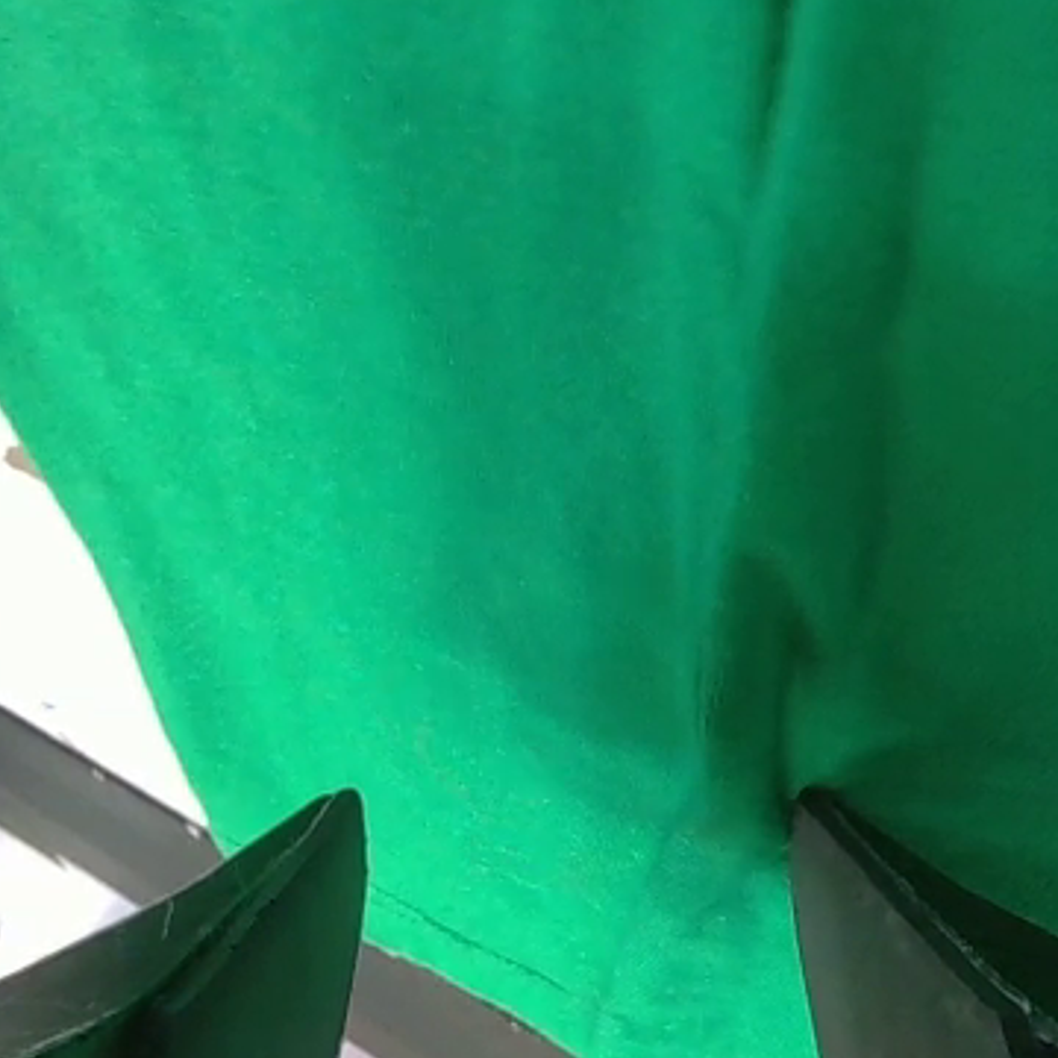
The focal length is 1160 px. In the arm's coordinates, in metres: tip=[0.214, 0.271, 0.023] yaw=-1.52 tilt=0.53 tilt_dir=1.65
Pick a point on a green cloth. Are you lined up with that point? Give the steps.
Green cloth: pixel (509, 307)
Where the gripper would land: (627, 744)
Error right in the picture ~ -0.016 m
Error up in the picture ~ 0.062 m
Picture right, in the arm's axes = (cos(yaw), sin(yaw)) = (cos(-1.52), sin(-1.52)) = (0.051, -0.999)
Picture up, in the arm's axes = (-sin(yaw), cos(yaw)) = (0.999, 0.051)
Move = error right * picture right + error up * picture up = -0.016 * (0.051, -0.999) + 0.062 * (0.999, 0.051) = (0.061, 0.019) m
Goal = tip + move = (0.214, 0.271) + (0.061, 0.019) = (0.275, 0.290) m
Distance to move = sqrt(0.061**2 + 0.019**2) = 0.064 m
Lined up (within 0.02 m)? 0.064 >= 0.02, so no
